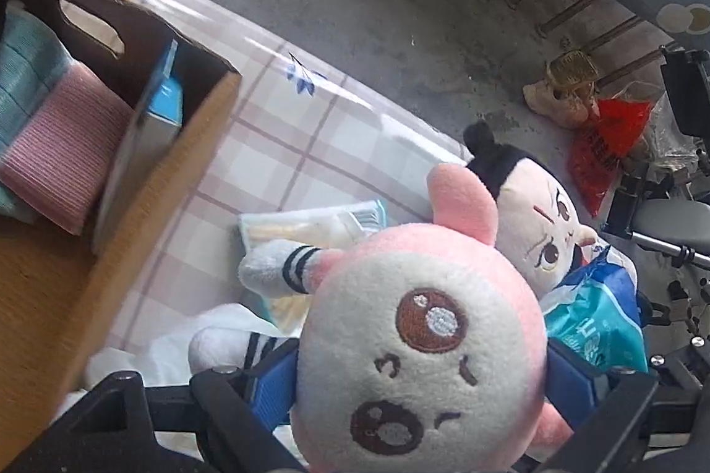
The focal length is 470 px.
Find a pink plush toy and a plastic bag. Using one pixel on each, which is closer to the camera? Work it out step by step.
Pink plush toy: pixel (423, 351), depth ≈ 10.9 cm
Plastic bag: pixel (598, 147), depth ≈ 131.4 cm
Depths: 10.9 < 131.4
Answer: pink plush toy
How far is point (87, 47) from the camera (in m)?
0.276
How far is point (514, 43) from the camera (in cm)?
139.3
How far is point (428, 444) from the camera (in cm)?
10.7
